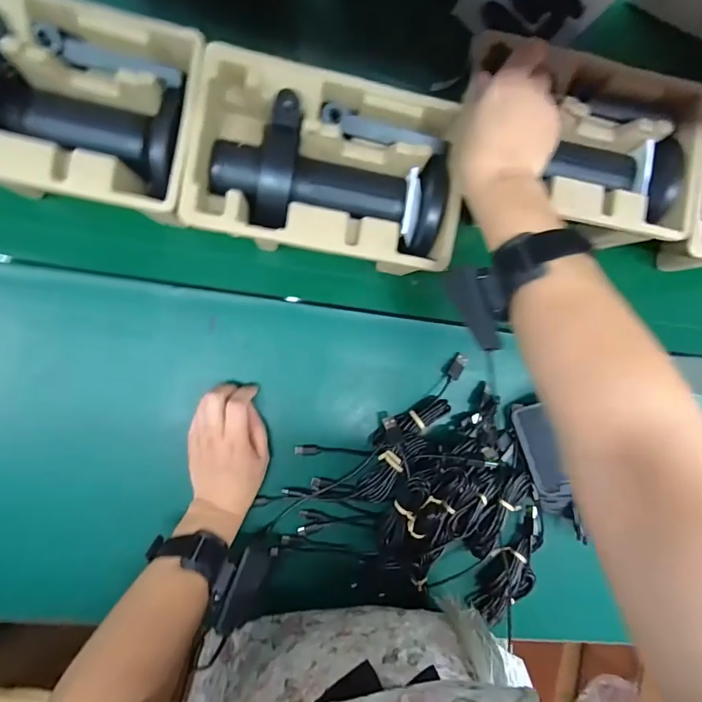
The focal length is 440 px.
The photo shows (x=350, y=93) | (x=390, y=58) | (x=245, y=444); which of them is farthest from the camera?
(x=390, y=58)

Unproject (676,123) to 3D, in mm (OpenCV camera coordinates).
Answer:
(305, -213, 411)

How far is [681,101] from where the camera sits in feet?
1.320

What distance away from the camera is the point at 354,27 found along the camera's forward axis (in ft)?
1.713

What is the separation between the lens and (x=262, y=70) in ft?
1.157

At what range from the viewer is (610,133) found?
0.423 m

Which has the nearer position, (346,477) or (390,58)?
(346,477)

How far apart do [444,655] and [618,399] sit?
254 millimetres

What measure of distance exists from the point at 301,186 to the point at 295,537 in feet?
1.150

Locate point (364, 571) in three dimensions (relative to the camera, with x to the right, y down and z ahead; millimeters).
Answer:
(15, 235, 468)

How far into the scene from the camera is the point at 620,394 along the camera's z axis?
0.239 meters

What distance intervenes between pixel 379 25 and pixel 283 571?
0.627m

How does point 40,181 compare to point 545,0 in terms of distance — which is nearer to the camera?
point 40,181

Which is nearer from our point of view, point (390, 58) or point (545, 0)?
point (545, 0)

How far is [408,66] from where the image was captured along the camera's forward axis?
1.770 feet

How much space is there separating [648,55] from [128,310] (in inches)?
26.95

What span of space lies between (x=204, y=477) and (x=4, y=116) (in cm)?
33.8

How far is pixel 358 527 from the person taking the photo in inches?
18.51

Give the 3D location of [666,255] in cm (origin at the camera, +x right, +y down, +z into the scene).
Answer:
(36.0, -10.9, 50.0)

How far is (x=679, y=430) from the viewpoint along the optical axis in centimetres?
21.1

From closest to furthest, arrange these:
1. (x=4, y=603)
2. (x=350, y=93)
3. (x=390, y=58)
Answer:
(x=350, y=93)
(x=4, y=603)
(x=390, y=58)

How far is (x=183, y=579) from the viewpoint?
0.358 metres

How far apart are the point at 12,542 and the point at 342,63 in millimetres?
669
